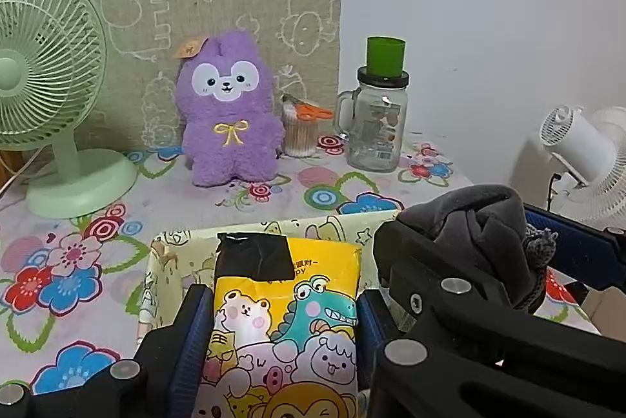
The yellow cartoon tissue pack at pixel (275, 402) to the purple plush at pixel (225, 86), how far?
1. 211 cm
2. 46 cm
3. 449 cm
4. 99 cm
2
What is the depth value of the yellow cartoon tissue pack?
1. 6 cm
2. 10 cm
2
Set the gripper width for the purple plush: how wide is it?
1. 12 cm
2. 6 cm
1
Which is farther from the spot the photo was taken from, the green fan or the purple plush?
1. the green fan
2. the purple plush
2
